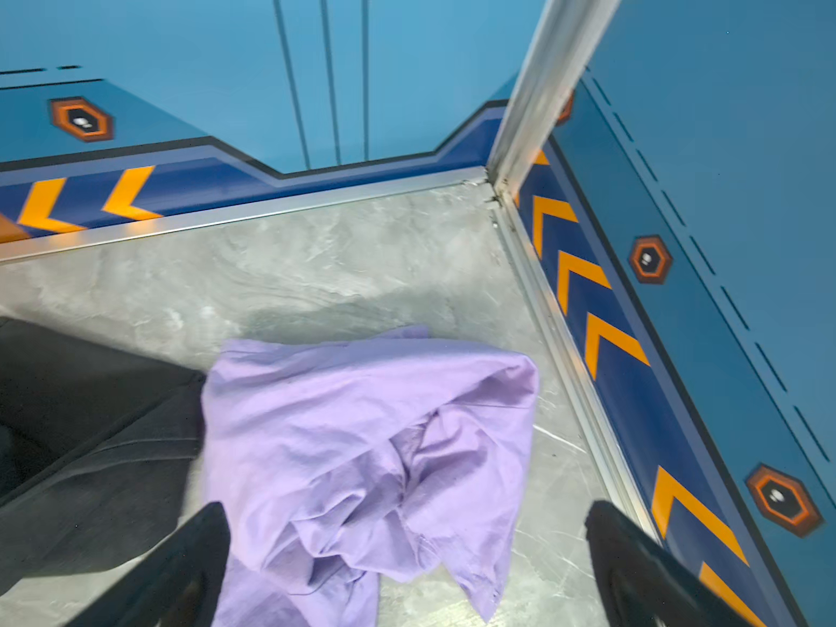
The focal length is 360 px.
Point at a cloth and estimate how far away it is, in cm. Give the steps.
Pixel: (367, 442)
Edges: (204, 488), (523, 485)
Apparent size = √((523 - 204)² + (488 - 485)²) = 319 px
Real size ≈ 26.0 cm
Distance from the camera = focal length × real size / apparent size = 360 × 26.0 / 319 = 29.3 cm
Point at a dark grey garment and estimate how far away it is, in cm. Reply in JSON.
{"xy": [98, 411], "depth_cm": 33.6}
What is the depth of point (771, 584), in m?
0.289
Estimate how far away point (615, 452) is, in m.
0.418
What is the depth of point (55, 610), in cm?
28.7
